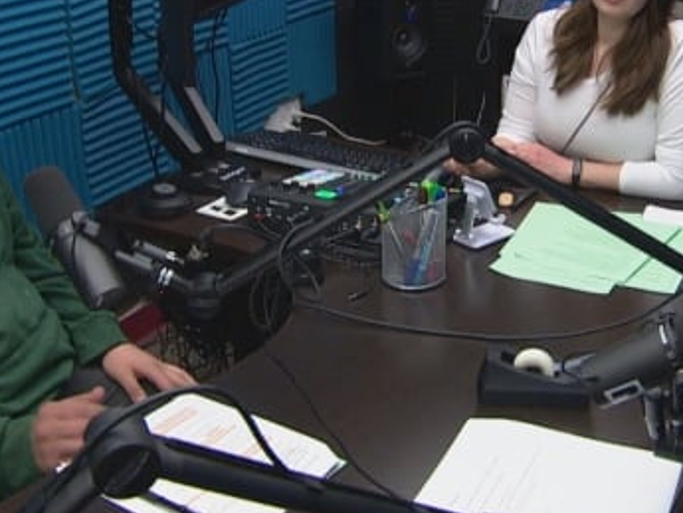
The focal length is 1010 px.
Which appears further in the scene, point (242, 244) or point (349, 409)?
point (242, 244)

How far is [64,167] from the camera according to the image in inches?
119

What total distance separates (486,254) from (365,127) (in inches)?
102

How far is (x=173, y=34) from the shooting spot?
2.26 metres

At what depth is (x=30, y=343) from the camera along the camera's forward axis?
170 centimetres

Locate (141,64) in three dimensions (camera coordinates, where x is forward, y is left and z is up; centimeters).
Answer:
(328, 62, 61)

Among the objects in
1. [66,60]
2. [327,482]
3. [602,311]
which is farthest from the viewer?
[66,60]

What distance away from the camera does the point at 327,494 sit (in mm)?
644

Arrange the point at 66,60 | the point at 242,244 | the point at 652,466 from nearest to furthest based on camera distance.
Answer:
the point at 652,466 < the point at 242,244 < the point at 66,60

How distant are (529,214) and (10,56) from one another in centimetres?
151

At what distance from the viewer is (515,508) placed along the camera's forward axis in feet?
3.94

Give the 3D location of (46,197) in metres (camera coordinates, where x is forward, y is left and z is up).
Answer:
(1.72, 0.47, 0.10)

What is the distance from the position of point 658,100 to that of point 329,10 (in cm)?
211

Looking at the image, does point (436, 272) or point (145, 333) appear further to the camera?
point (145, 333)

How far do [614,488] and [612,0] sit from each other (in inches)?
52.2

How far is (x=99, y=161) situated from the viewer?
3.14m

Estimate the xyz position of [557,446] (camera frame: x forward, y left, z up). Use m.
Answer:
(1.31, -0.28, -0.25)

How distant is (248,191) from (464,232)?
500 mm

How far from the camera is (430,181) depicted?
1856 mm

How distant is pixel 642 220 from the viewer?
1971mm

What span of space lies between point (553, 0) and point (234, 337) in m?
2.37

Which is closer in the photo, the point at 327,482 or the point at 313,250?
the point at 327,482

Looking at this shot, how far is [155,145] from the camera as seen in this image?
3.27 metres
